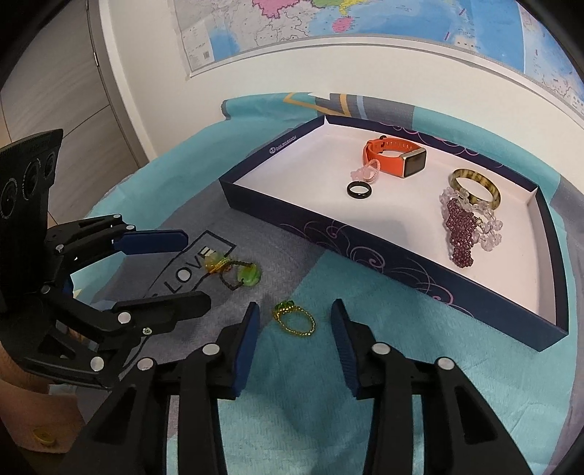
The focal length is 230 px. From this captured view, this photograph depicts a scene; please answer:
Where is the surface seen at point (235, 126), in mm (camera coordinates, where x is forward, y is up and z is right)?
(390, 253, -117)

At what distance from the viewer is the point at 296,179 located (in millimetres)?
214

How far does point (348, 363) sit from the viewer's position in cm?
8.0

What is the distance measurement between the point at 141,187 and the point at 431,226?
38.3 centimetres

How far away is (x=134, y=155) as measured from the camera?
3.182 ft

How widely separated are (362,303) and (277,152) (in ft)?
0.589

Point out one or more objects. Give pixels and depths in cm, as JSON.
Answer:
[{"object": "green stone", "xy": [294, 323], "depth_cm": 12.5}]

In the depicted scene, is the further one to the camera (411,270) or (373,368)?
(411,270)

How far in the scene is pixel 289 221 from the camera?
6.28 inches

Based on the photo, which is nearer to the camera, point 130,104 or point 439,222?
point 439,222

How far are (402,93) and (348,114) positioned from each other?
0.323 ft

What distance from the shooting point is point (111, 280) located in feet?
0.553

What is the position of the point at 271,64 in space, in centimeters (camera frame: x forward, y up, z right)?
(32.7, 37.2, -4.4)

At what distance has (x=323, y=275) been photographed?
14.3 cm

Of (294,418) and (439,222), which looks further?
(439,222)

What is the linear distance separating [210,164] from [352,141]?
0.193 m

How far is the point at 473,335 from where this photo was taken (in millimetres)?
96

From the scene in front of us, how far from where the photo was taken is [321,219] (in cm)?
13.4
